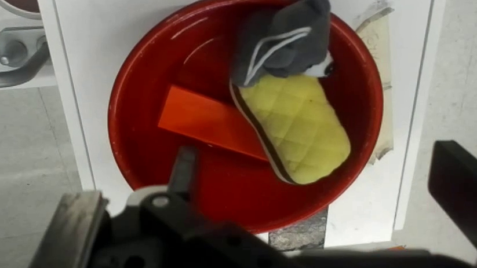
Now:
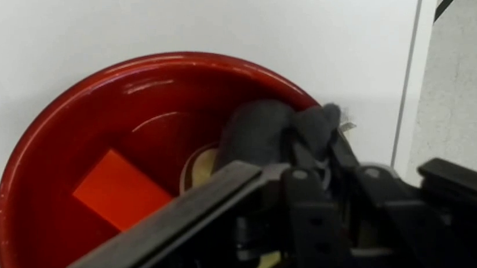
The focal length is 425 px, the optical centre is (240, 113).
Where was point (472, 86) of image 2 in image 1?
out of view
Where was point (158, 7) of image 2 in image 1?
out of view
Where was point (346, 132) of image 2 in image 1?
[384, 17]
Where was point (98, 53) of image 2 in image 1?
out of view
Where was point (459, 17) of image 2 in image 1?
out of view
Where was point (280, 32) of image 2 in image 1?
out of view
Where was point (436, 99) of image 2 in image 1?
out of view
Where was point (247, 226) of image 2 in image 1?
on the gripper
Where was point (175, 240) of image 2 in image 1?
on the gripper
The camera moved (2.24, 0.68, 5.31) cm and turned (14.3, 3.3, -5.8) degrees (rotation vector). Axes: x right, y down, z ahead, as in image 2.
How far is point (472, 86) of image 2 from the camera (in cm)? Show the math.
Match in image 1: out of view, so can't triangulate
Estimated depth ≈ 122.3 cm
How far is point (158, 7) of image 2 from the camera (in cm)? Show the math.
Match in image 1: out of view, so can't triangulate
Estimated depth ≈ 21.5 cm
